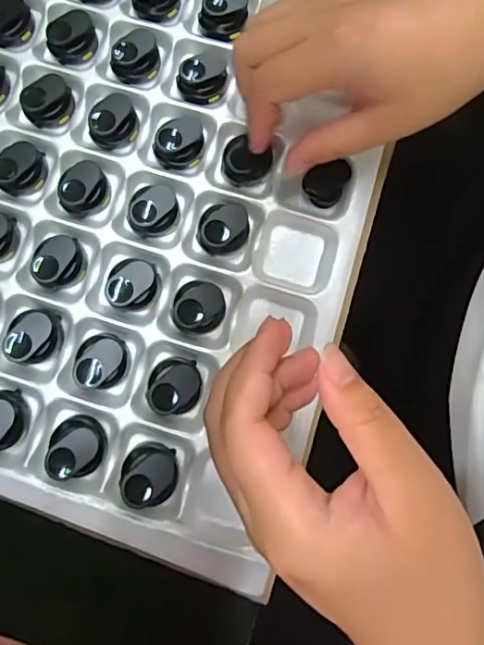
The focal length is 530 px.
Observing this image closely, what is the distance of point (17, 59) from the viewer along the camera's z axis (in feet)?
0.928

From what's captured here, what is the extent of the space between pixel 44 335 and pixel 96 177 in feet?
0.302

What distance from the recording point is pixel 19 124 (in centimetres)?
28.4

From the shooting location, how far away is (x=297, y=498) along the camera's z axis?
0.192 m

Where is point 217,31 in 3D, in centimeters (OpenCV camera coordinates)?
(-1.7, -18.1, 29.2)

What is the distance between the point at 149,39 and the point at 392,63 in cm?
15.0

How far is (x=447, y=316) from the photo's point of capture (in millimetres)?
445

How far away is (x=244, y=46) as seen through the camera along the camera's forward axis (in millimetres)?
240

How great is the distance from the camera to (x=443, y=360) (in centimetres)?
44.5

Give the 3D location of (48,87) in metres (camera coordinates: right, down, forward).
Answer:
(-0.117, -0.141, 0.277)

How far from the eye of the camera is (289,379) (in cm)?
24.4

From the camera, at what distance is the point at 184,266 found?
29.6 centimetres

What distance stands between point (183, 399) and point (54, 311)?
9.0 centimetres

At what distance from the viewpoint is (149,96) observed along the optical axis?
0.952 ft

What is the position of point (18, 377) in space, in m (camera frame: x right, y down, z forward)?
(-0.126, 0.026, 0.289)

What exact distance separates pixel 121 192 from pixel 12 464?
15.9 cm
